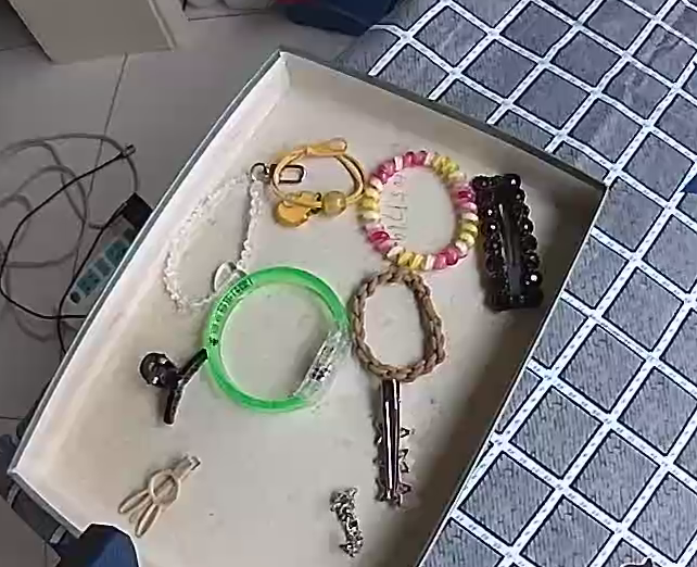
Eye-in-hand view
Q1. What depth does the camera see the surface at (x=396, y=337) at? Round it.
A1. 35 centimeters

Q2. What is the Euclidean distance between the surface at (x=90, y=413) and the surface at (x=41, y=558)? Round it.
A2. 71 centimeters

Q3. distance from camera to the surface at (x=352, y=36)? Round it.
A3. 114 centimeters

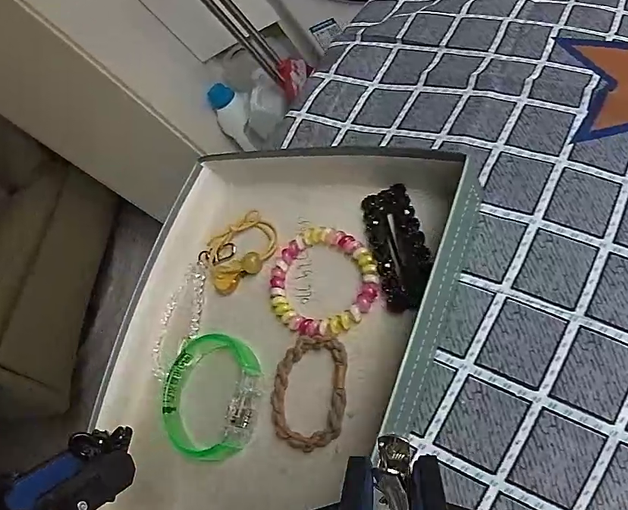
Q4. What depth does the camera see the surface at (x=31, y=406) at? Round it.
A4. 101 centimeters

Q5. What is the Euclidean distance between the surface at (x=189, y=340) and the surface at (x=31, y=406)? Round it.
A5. 100 centimeters

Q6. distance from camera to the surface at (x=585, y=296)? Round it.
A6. 20 centimeters

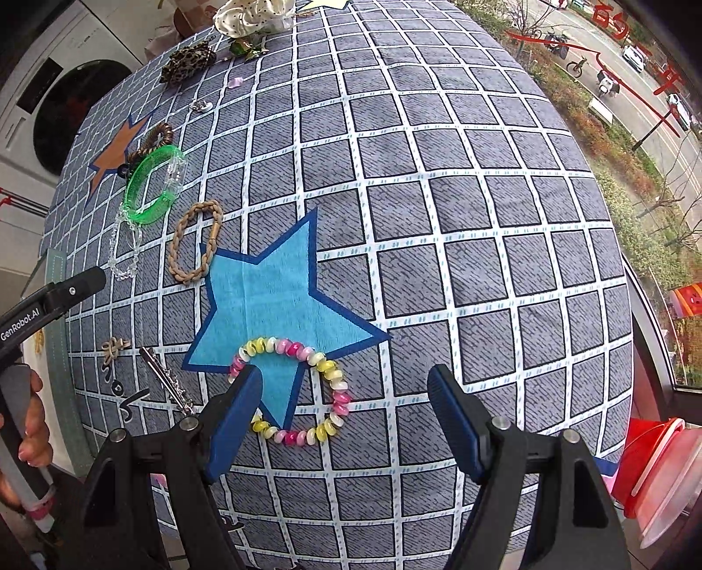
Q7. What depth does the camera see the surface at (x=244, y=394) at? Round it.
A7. 9 centimeters

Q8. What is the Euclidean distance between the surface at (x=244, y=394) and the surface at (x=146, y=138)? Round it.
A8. 29 centimeters

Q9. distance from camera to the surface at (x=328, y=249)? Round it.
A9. 16 centimeters

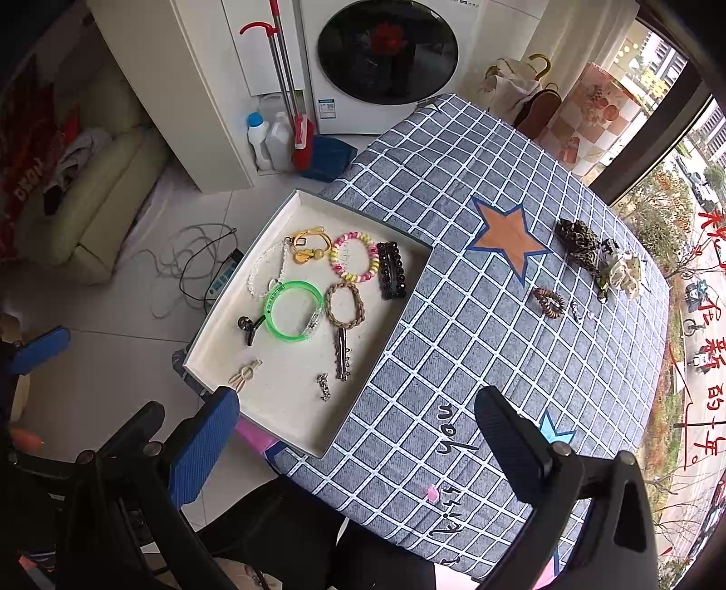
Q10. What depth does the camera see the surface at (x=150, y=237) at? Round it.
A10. 104 centimeters

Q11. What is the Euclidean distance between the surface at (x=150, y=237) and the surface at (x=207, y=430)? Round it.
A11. 138 centimeters

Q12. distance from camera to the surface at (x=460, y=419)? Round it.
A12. 32 centimeters

